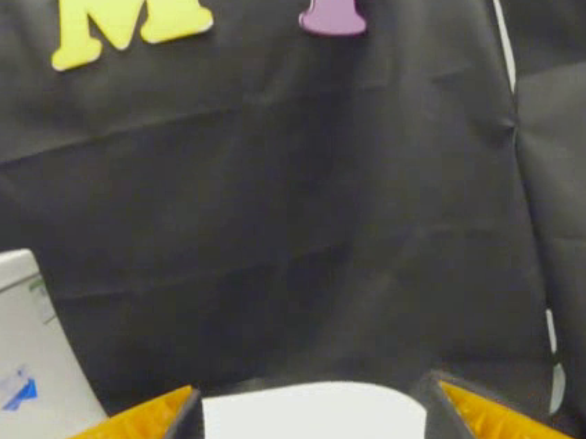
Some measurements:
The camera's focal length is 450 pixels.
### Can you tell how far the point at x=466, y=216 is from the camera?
I'd say 37.9 in.

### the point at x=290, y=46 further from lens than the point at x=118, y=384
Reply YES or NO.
NO

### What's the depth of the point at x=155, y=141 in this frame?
I'd say 37.2 in.

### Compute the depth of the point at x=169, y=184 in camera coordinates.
Its depth is about 38.2 in.

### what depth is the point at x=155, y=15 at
34.2 in.

